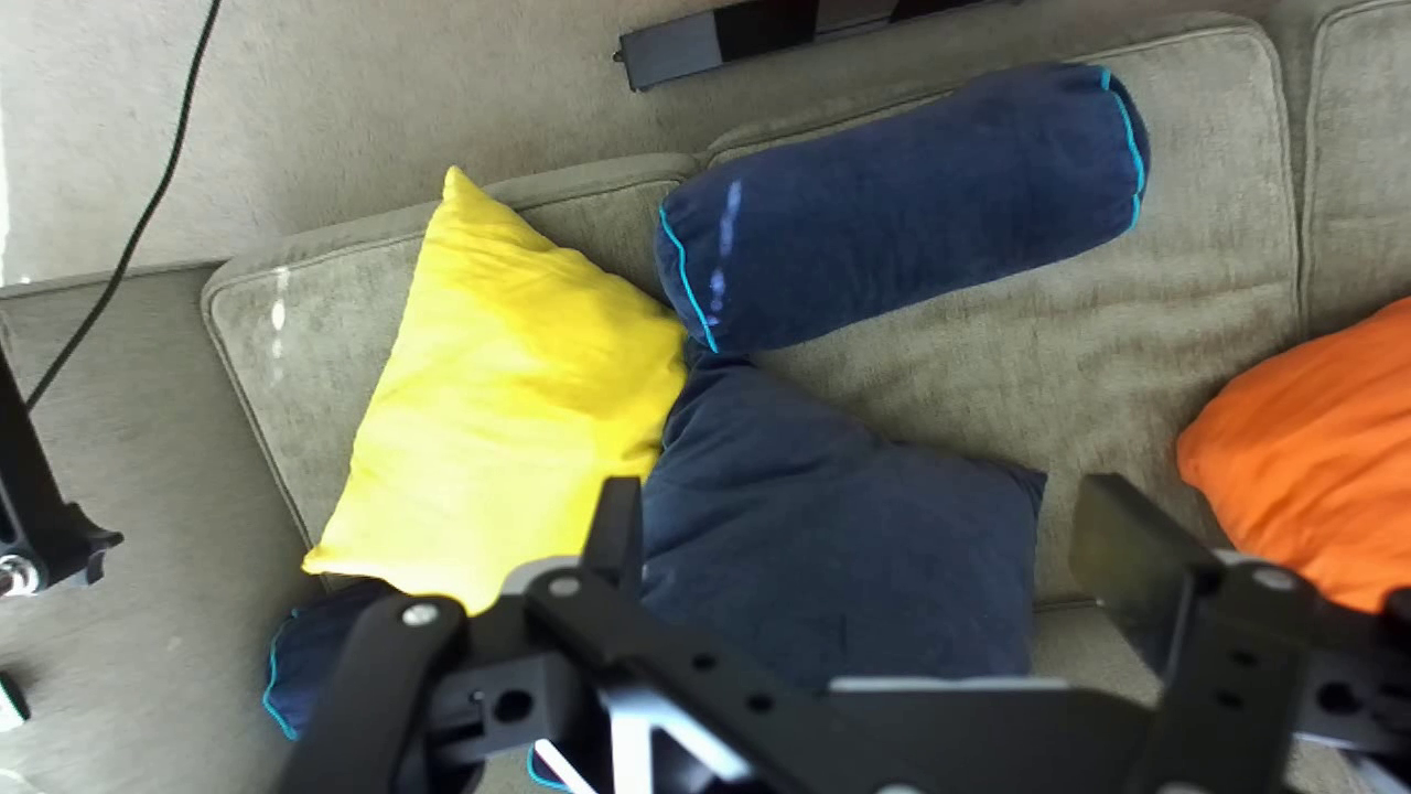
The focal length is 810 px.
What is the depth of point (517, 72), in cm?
122.9
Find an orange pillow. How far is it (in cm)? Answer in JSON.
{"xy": [1295, 444], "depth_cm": 72.4}
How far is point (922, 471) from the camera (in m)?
0.736
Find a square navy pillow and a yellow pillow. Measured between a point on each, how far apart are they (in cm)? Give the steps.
Square navy pillow: at (840, 544), depth: about 67.1 cm
Yellow pillow: at (531, 382), depth: about 73.6 cm
Difference across the image: about 30.3 cm
Depth difference = 73.6 - 67.1 = 6.5 cm
Distance = sqrt(difference across the image^2 + depth difference^2) = sqrt(30.3^2 + 6.5^2) = 31.0 cm
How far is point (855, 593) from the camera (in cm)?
65.7
